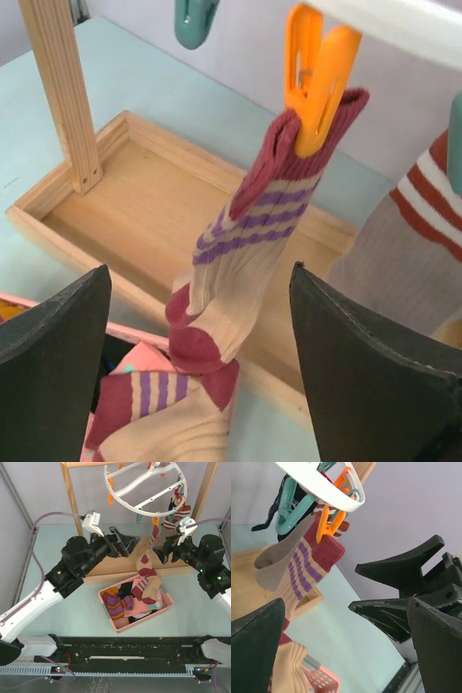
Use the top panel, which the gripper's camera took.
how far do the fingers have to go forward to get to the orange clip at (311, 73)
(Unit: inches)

2.5 inches

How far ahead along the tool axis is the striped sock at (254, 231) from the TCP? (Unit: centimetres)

5.8 centimetres

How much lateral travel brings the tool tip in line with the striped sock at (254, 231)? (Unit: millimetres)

right by 29 millimetres

